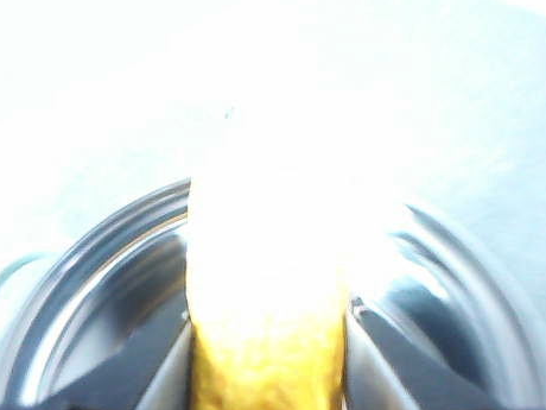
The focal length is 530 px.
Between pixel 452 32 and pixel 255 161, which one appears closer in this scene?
pixel 255 161

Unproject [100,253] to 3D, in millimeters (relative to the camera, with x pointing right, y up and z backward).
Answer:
(-83, -23, -257)

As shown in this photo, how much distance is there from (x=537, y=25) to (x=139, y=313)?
0.454 m

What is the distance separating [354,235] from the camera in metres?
0.260

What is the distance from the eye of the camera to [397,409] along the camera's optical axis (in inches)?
3.66

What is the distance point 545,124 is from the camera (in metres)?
0.445

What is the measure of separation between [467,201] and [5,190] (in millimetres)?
370

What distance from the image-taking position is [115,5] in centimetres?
56.6

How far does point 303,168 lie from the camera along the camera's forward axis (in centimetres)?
11.2

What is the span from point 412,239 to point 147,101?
0.317m

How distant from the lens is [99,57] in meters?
0.524

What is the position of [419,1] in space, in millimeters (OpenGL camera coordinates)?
(146, 203, -537)

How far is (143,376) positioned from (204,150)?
374mm

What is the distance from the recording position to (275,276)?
0.105m

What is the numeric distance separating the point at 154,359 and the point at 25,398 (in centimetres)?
17.1

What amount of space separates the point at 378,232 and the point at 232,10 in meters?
0.371

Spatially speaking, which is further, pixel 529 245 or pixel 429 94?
pixel 429 94

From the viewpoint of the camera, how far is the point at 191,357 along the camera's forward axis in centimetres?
11.1

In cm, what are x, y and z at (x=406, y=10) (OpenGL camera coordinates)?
(13.2, 19.3, -53.2)

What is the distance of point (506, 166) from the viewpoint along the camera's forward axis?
425 mm

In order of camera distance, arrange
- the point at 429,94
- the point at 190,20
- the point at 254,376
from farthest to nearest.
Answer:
the point at 190,20 → the point at 429,94 → the point at 254,376

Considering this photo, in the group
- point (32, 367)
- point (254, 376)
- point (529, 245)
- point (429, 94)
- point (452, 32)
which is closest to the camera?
point (254, 376)

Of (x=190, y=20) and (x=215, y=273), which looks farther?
(x=190, y=20)
